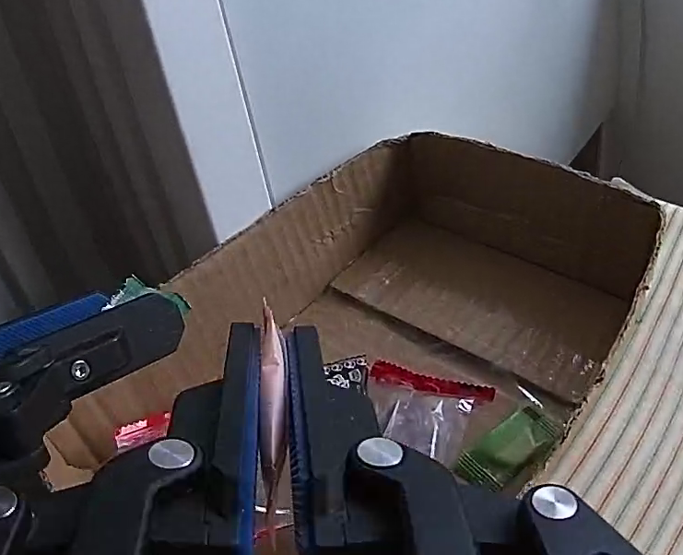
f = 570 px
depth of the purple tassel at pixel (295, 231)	not in frame
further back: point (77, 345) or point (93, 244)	point (93, 244)
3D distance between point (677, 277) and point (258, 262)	9.0 inches
